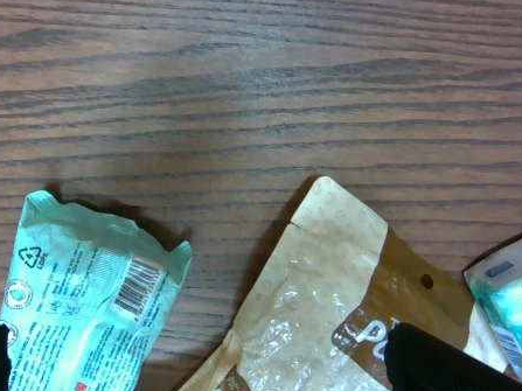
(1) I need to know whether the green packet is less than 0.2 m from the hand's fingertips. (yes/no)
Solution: Yes.
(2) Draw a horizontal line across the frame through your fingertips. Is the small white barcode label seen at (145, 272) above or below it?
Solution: Above.
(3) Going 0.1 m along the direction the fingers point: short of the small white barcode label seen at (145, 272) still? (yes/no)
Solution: No.
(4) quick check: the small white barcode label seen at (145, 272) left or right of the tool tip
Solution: Left.
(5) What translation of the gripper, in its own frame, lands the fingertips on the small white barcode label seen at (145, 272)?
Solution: Left 0.027 m; down 0.027 m; forward 0.068 m.
